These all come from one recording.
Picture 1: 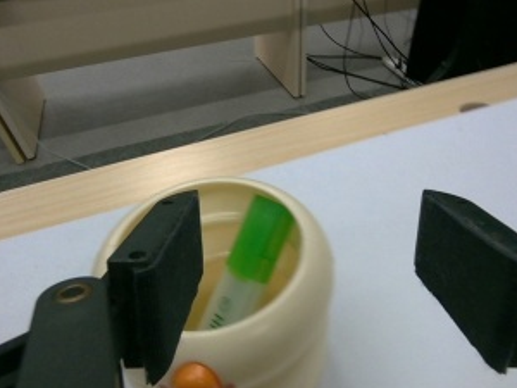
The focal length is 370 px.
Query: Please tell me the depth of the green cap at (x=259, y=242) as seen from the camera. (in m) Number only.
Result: 0.17
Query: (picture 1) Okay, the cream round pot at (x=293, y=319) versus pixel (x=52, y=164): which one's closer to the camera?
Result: cream round pot at (x=293, y=319)
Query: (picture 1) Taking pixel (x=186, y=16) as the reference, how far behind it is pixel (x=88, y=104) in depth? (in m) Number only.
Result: 0.47
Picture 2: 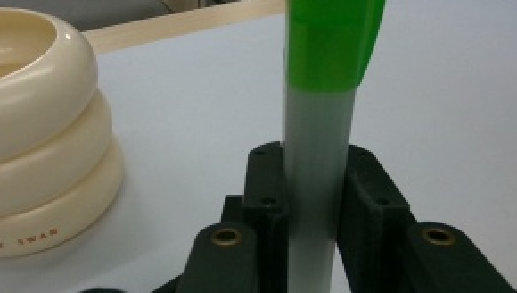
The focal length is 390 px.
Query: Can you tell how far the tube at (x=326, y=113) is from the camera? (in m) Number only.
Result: 0.08
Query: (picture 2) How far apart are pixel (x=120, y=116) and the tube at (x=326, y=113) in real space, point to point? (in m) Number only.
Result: 0.25
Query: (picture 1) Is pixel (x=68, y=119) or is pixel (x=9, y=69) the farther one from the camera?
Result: pixel (x=68, y=119)
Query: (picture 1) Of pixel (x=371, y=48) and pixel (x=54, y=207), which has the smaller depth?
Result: pixel (x=54, y=207)
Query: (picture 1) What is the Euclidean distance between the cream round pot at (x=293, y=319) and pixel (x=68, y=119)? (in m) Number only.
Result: 2.06
